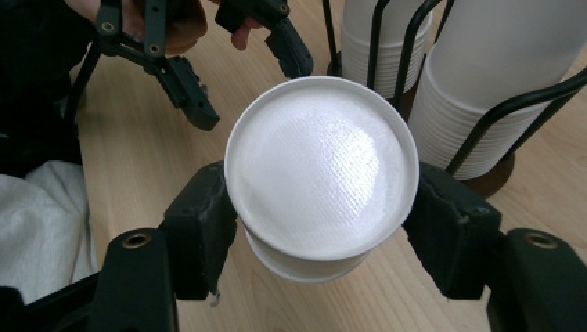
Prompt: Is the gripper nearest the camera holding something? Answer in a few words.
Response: Yes, it is

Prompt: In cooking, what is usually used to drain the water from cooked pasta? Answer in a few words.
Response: A colander

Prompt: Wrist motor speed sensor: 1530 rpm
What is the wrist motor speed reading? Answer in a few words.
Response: 1530 rpm

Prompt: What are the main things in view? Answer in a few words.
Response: White cups, black wire holder, black grippers, table, fingers

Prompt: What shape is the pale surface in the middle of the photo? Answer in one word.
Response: Round

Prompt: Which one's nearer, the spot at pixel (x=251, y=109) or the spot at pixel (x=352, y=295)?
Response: The spot at pixel (x=251, y=109) is closer to the camera.

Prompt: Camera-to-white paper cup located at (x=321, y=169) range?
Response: 8.8 centimetres.

